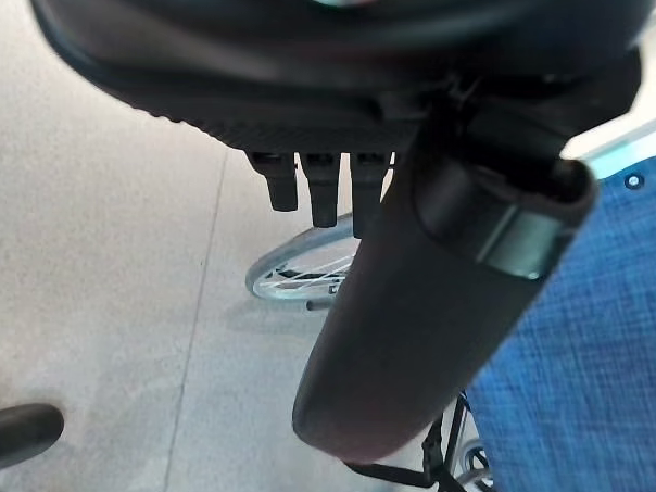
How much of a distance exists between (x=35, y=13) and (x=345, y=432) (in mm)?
102

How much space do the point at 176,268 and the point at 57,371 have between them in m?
0.22

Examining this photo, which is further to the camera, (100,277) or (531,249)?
(100,277)

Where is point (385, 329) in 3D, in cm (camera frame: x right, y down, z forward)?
(1.2, 1.7, 6.6)

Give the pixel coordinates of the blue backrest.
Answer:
[588, 345]

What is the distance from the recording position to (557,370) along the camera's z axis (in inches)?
11.54

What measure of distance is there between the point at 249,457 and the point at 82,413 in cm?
28.2

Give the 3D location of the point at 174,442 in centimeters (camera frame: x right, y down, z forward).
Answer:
(-25.4, 32.6, 54.5)

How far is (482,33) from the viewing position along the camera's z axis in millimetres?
49

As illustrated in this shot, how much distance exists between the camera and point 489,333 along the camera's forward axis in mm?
61

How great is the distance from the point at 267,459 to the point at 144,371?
28.1cm

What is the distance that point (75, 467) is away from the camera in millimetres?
470

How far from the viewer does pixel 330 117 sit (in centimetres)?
7.0

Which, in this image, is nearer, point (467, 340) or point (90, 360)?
point (467, 340)

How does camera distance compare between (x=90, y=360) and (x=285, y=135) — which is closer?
(x=285, y=135)

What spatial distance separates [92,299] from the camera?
1.732ft

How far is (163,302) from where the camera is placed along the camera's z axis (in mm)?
580

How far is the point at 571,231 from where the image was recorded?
0.169 ft
